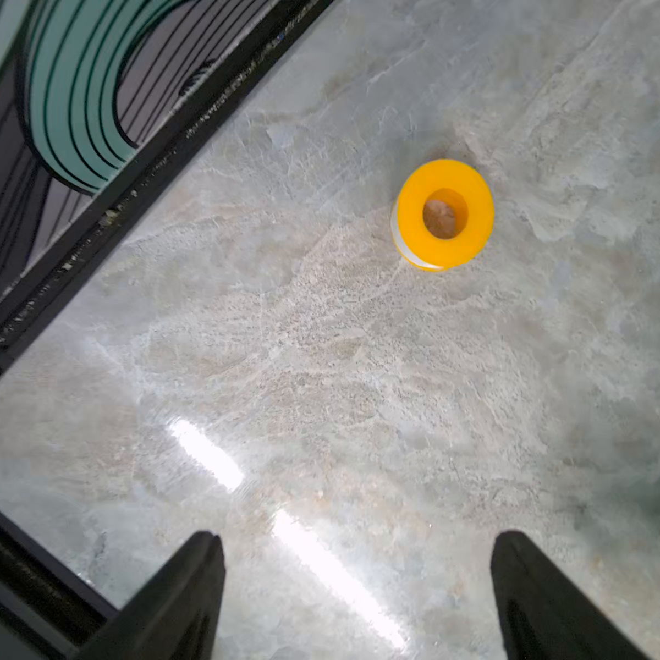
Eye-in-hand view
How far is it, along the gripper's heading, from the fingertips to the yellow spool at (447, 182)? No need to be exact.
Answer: 18cm
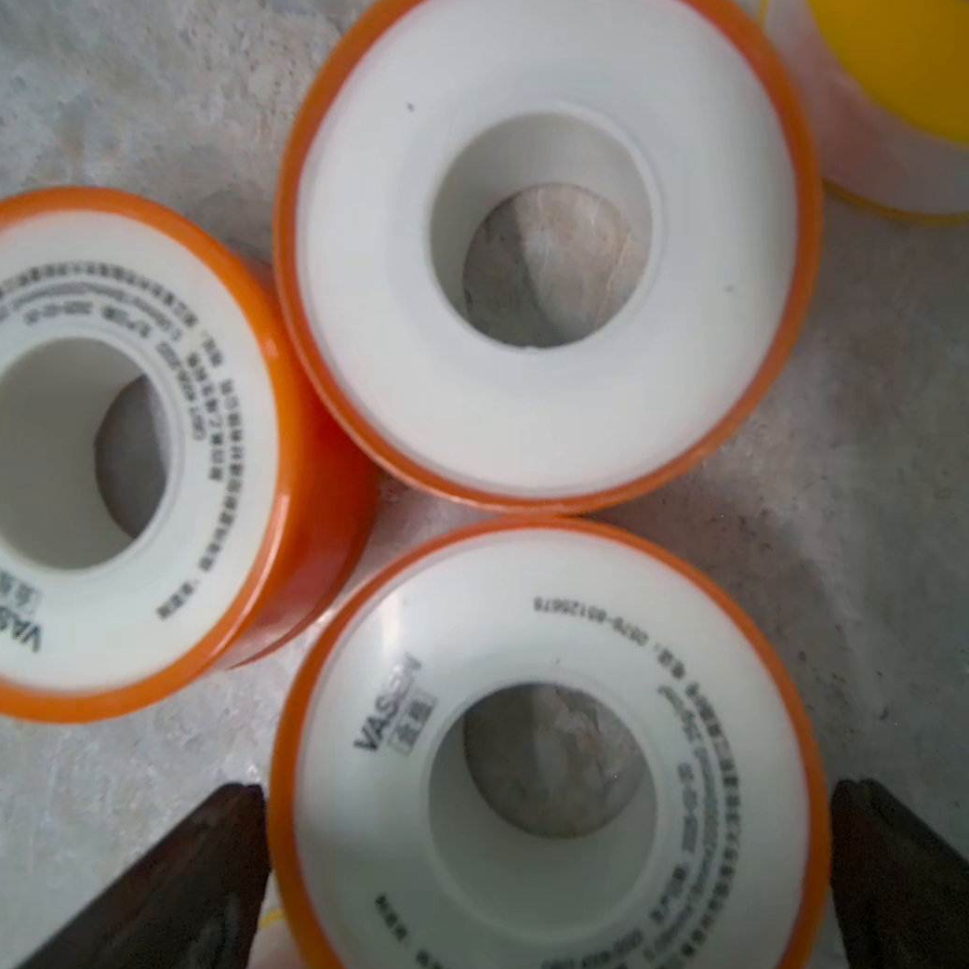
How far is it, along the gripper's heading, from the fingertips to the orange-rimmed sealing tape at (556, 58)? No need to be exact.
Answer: 4cm
